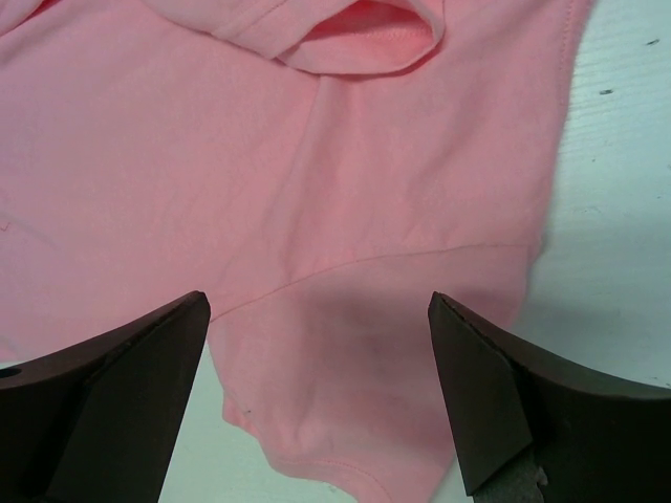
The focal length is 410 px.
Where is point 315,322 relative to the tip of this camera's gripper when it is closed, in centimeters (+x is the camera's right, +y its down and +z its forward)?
(-0.5, 1.9, 7.8)

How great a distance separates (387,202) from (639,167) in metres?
0.105

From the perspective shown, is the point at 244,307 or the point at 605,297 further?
the point at 244,307

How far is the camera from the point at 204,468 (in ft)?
0.914

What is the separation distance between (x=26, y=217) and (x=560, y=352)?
358 millimetres

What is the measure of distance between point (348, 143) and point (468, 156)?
0.058 meters

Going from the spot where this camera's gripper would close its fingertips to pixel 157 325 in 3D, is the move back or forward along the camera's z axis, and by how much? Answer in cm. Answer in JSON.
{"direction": "back", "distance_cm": 4.0}

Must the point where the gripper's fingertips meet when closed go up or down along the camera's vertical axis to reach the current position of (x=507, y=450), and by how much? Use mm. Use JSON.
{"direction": "down", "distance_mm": 24}

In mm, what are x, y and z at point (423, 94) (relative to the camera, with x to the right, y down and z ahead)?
(40, -75, 188)

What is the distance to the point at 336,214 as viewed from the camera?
0.700 feet

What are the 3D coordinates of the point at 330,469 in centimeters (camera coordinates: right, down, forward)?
(-0.3, 12.5, 24.0)

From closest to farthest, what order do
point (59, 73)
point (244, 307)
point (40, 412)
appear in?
point (40, 412) < point (244, 307) < point (59, 73)

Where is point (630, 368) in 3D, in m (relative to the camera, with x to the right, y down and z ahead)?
(0.129, 0.048, 0.177)

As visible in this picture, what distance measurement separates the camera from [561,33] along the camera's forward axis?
0.165 m

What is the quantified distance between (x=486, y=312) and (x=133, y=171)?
0.223 m

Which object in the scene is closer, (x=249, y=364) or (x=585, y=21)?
(x=585, y=21)

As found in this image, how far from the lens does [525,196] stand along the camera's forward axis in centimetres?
18.0

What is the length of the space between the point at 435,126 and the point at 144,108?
0.174m

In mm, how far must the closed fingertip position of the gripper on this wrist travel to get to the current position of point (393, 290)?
70

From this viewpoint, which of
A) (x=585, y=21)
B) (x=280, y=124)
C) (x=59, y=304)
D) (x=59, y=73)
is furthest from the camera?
(x=59, y=304)

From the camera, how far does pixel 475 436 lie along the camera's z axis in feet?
0.340

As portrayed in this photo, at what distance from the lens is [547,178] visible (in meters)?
0.176

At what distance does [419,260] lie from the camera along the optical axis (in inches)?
7.94

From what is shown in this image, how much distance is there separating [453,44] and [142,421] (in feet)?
0.609

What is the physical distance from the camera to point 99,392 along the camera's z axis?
3.22 inches

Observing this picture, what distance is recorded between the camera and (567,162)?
172mm

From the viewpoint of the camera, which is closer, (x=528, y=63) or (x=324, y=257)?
(x=528, y=63)
